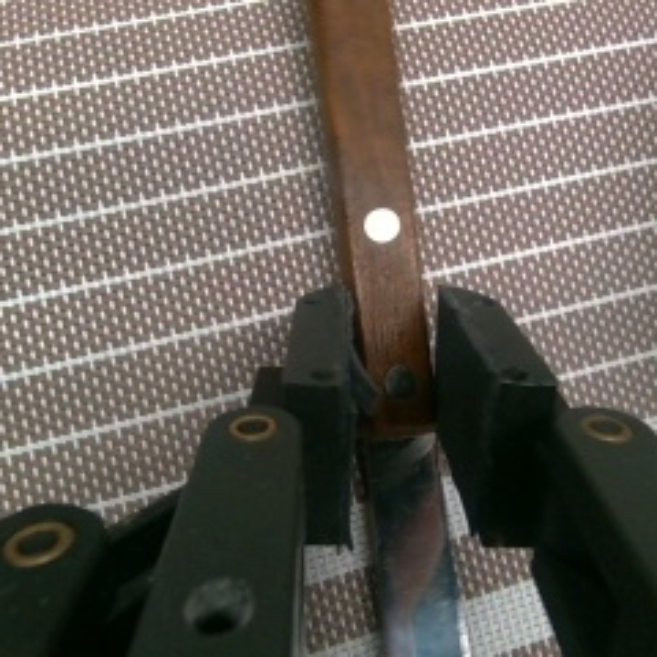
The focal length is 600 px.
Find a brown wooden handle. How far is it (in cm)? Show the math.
Location: (357, 69)
Edges: (334, 221), (413, 212)
Span in pixels = sqrt((413 - 334)**2 + (221 - 212)**2) = 80 px
True span ~ 1.3 cm
Distance from the camera = focal length * true span / span in pixels = 600 * 1.3 / 80 = 9.8 cm
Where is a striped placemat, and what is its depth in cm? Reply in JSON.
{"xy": [622, 121], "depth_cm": 12.5}
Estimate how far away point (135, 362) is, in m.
0.109
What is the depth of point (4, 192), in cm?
10.9
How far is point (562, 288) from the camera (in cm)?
12.0
